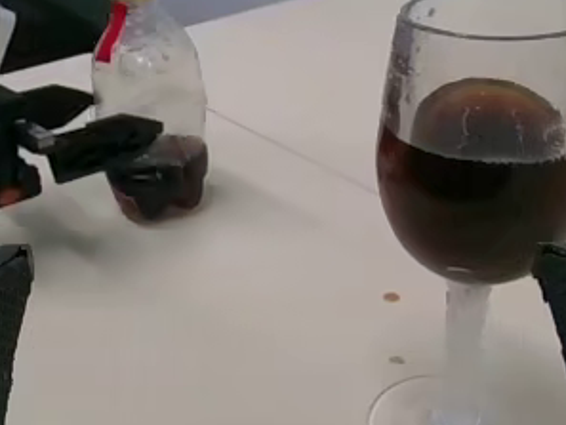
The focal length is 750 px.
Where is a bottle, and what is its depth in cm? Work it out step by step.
Location: (147, 63)
Edge pixels: (96, 96), (202, 85)
Apparent size = √((202 − 96)² + (96 − 85)²) = 107 px
True size ≈ 6.5 cm
Depth = focal length × true size ÷ apparent size = 750 × 6.5 ÷ 107 = 45.6 cm
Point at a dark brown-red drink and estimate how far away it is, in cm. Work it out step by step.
Location: (481, 185)
Edge pixels: (403, 245), (558, 112)
Apparent size = √((558 − 403)² + (245 − 112)²) = 204 px
True size ≈ 6.3 cm
Depth = focal length × true size ÷ apparent size = 750 × 6.3 ÷ 204 = 23.2 cm
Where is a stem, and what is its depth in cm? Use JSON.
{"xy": [456, 414], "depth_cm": 29.6}
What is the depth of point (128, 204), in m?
0.456
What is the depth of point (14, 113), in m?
0.421
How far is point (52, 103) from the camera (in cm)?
44.8
